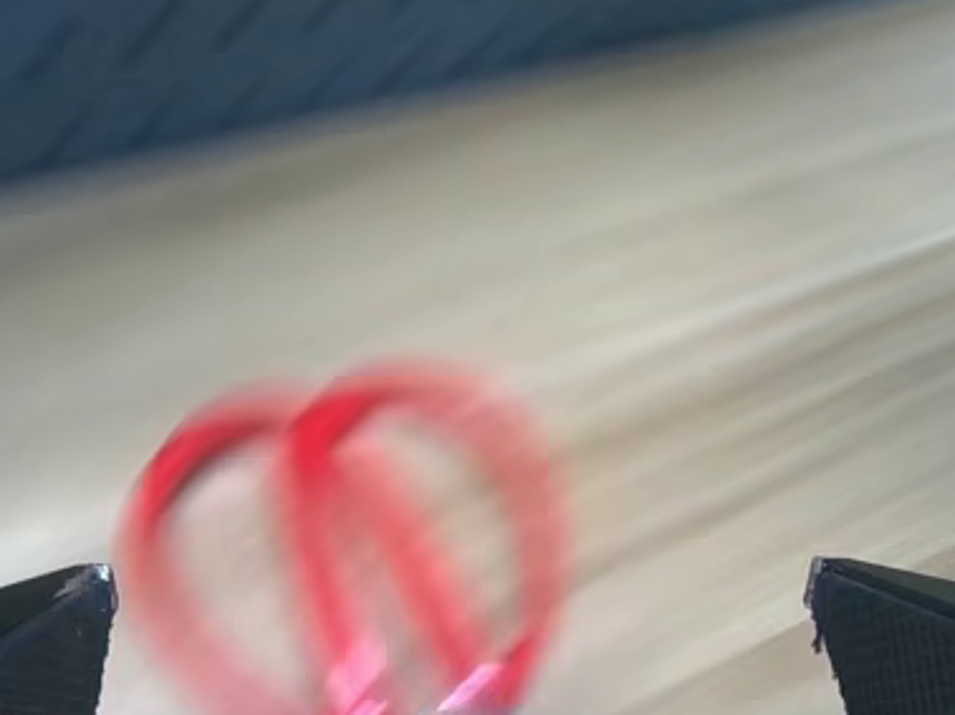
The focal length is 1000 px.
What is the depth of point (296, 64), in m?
0.27
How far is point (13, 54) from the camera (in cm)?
23.4
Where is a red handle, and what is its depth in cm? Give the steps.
Pixel: (312, 498)
Endpoints: (140, 613), (560, 534)
Size in the image = sqrt((560 - 140)^2 + (613 - 534)^2) = 427 px
Physical size ≈ 9.1 cm
Depth = focal length * physical size / size in the image = 1000 * 9.1 / 427 = 21.3 cm
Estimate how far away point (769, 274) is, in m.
0.26
